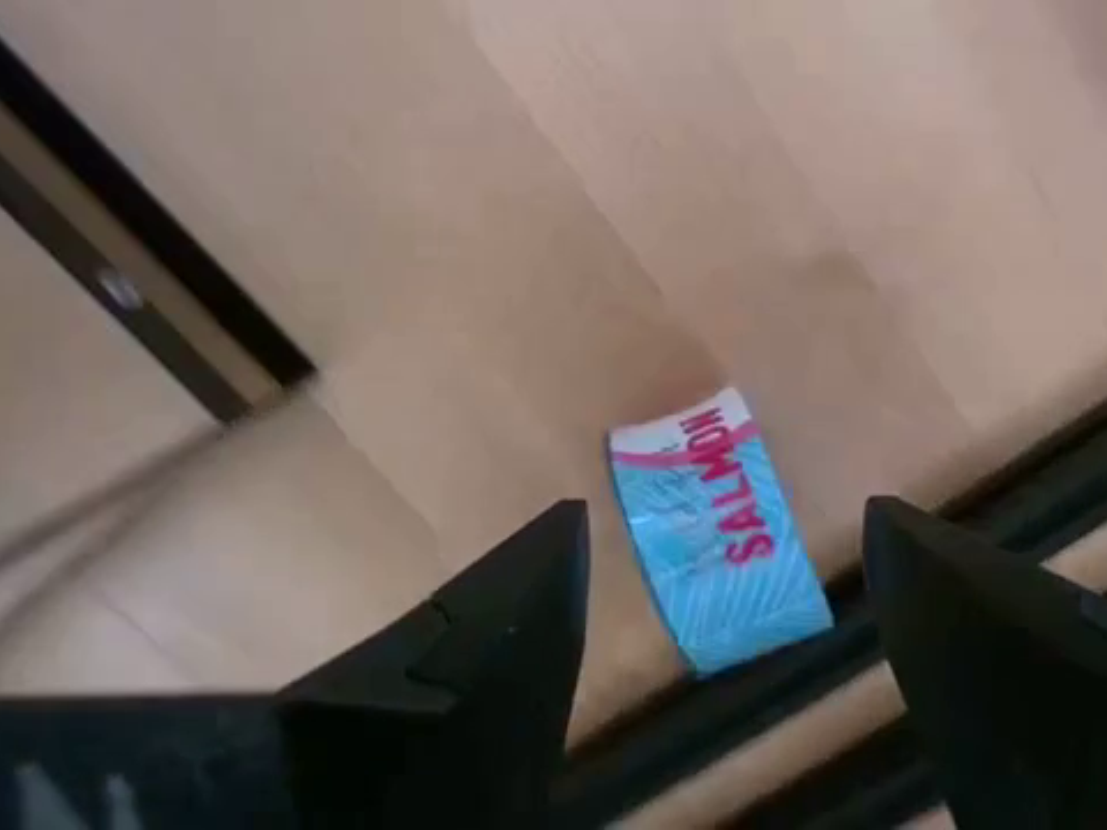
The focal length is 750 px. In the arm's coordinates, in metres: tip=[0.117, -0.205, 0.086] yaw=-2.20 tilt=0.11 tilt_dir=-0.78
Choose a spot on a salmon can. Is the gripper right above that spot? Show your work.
Salmon can: at (716, 554)
Where the gripper would land: (692, 406)
Gap right in the image ≈ 0.004 m
Gap up in the image ≈ -0.028 m
Image right, in the arm's axes = (cos(yaw), sin(yaw)) = (cos(-2.20), sin(-2.20)) = (-0.589, -0.808)
Image up, in the arm's axes = (-sin(yaw), cos(yaw)) = (0.808, -0.589)
Move = gap right · image right + gap up · image up = 0.004 · (-0.589, -0.808) + (-0.028) · (0.808, -0.589) = (-0.025, 0.013) m
New position = tip + move = (0.117, -0.205) + (-0.025, 0.013) = (0.092, -0.192) m
Length of the move = √((-0.025)² + 0.013²) = 0.028 m
Lined up (within 0.02 m)? 0.028 ≥ 0.02, so no
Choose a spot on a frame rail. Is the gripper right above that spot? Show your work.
Frame rail: at (1075, 471)
Where the gripper would land: (692, 406)
Gap right in the image ≈ 0.104 m
Gap up in the image ≈ -0.020 m
Image right, in the arm's axes = (cos(yaw), sin(yaw)) = (cos(-2.20), sin(-2.20)) = (-0.589, -0.808)
Image up, in the arm's axes = (-sin(yaw), cos(yaw)) = (0.808, -0.589)
Move = gap right · image right + gap up · image up = 0.104 · (-0.589, -0.808) + (-0.020) · (0.808, -0.589) = (-0.077, -0.072) m
New position = tip + move = (0.117, -0.205) + (-0.077, -0.072) = (0.040, -0.277) m
Length of the move = √((-0.077)² + (-0.072)²) = 0.105 m
Lined up (within 0.02 m)? 0.105 ≥ 0.02, so no
